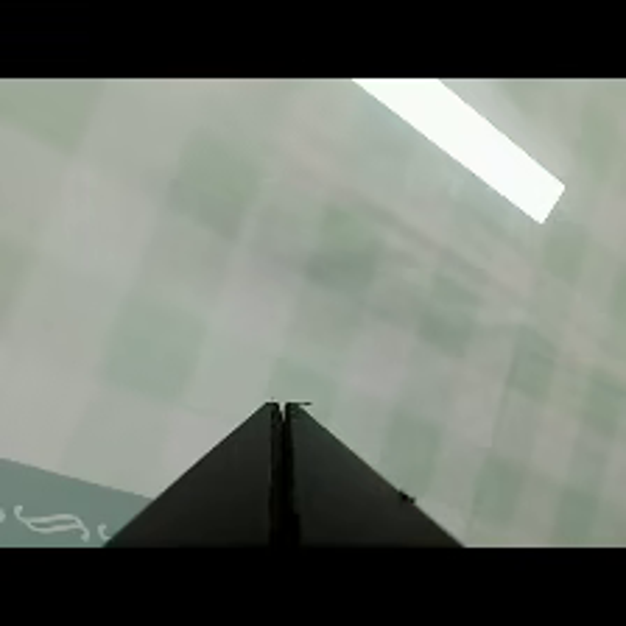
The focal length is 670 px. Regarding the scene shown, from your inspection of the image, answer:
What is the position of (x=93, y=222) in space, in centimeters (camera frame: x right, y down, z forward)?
(-8.0, -4.1, 27.0)

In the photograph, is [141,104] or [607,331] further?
[607,331]

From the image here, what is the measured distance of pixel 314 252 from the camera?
32.7 cm

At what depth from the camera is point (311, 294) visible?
0.326 metres

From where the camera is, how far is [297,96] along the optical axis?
32.1 centimetres

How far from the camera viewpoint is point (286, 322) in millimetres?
318

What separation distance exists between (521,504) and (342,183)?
225 millimetres

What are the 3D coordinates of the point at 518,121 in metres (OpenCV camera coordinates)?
(0.136, -0.121, 0.402)

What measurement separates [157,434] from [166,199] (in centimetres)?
10.0

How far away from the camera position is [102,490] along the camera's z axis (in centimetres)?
27.3

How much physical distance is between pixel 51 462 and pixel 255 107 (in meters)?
0.178

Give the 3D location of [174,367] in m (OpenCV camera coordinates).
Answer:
(-0.050, 0.019, 0.289)

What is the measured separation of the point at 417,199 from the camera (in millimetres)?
361

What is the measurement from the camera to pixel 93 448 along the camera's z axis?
0.887 feet

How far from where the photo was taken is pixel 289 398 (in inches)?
12.58

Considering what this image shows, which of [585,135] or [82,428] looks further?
[585,135]

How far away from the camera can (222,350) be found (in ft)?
0.986

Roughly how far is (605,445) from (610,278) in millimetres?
113

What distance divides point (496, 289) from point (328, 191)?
128 mm

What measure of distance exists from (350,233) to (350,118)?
58 millimetres

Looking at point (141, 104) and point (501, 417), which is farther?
point (501, 417)
